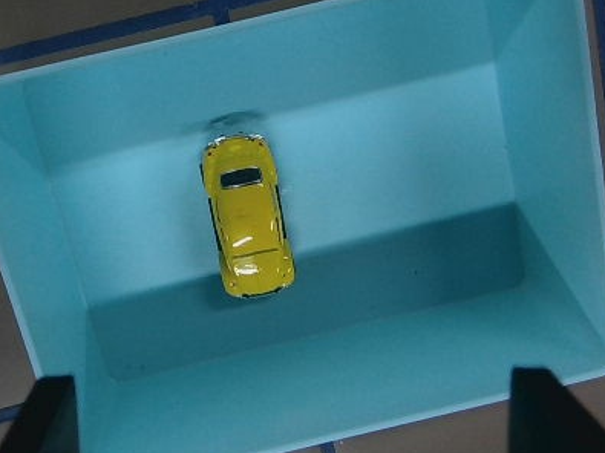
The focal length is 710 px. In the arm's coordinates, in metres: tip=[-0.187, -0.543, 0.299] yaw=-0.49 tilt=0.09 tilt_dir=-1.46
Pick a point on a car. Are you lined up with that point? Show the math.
Car: at (238, 169)
Going straight down, the gripper lands at: (233, 149)
Error right in the picture ≈ 0.003 m
Error up in the picture ≈ -0.011 m
Picture right, in the arm's axes = (cos(yaw), sin(yaw)) = (cos(-0.49), sin(-0.49)) = (0.882, -0.471)
Picture up, in the arm's axes = (-sin(yaw), cos(yaw)) = (0.471, 0.882)
Move = error right × picture right + error up × picture up = 0.003 × (0.882, -0.471) + (-0.011) × (0.471, 0.882) = (-0.003, -0.011) m
New position = tip + move = (-0.187, -0.543) + (-0.003, -0.011) = (-0.190, -0.554) m
Length of the move = √((-0.003)² + (-0.011)²) = 0.011 m
Lined up (within 0.02 m)? 0.011 < 0.02, so yes
